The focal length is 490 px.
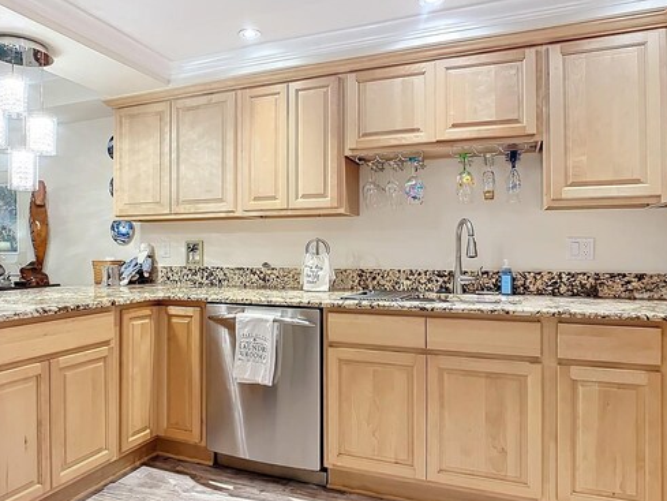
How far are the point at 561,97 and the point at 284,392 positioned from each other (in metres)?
1.92

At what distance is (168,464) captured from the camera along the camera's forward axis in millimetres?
2642

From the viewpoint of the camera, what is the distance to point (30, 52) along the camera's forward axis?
7.85ft

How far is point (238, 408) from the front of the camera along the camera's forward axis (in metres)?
2.51

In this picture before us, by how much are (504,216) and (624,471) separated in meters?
1.30

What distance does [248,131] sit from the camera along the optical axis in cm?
289

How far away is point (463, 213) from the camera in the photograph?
2793 mm

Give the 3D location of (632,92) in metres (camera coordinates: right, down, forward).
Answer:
(1.32, -0.70, 2.30)

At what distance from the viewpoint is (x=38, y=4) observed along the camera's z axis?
83.6 inches

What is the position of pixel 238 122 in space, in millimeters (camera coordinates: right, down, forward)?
(-579, -770, 2914)

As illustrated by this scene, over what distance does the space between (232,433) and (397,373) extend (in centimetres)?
95

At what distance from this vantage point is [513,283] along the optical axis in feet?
8.79

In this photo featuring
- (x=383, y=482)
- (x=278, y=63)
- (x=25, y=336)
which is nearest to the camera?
(x=25, y=336)

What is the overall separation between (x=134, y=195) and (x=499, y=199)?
7.49 feet

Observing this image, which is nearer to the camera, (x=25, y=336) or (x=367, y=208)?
(x=25, y=336)

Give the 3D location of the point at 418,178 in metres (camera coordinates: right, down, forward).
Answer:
(0.48, -0.41, 2.86)

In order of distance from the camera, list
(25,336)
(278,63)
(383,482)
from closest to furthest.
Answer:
1. (25,336)
2. (383,482)
3. (278,63)

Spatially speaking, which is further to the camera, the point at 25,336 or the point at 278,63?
the point at 278,63

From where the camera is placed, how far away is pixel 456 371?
219cm

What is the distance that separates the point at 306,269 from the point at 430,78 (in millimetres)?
1210

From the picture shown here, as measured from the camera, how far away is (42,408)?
1.97 m

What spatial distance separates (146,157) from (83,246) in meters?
1.12

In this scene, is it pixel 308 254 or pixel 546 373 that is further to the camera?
pixel 308 254
